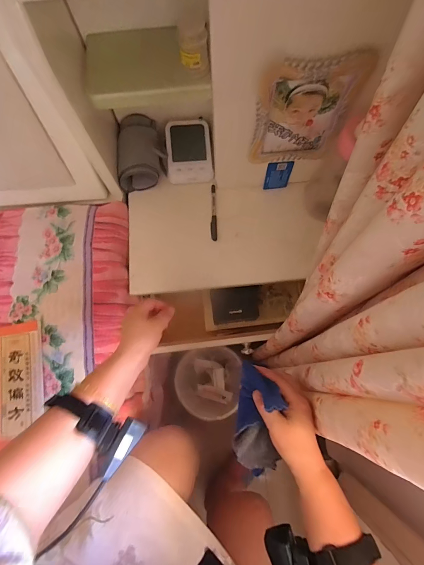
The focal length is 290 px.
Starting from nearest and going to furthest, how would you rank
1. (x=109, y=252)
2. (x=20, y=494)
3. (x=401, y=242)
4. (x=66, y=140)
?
(x=401, y=242) < (x=20, y=494) < (x=66, y=140) < (x=109, y=252)

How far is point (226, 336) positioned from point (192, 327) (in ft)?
0.27

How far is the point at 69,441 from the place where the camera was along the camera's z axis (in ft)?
1.02

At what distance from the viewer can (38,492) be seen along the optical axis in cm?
28.7

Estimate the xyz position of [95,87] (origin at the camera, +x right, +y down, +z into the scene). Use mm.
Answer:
(-203, -340, 512)

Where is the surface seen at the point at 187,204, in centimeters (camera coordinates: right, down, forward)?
(-5.5, -17.7, 66.5)

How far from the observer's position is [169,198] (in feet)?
2.17

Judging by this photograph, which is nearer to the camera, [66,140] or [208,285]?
[66,140]

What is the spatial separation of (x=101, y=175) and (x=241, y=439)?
0.54 meters

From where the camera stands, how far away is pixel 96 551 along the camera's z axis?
1.268 ft

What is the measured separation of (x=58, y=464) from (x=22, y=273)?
41.7 centimetres

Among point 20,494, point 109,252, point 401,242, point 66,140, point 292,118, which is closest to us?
point 401,242

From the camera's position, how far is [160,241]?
0.67 meters

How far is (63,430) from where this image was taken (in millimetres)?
314

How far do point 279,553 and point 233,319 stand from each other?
1.349 feet

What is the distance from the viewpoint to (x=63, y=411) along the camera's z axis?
0.33 m

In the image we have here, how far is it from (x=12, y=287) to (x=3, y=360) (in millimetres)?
139

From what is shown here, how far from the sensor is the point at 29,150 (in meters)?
0.53

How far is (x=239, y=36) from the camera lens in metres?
0.36

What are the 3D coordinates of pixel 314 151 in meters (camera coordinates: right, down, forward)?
(0.188, -0.242, 0.542)

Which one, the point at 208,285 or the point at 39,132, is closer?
the point at 39,132

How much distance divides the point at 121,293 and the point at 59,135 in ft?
0.99

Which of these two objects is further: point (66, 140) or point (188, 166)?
point (188, 166)
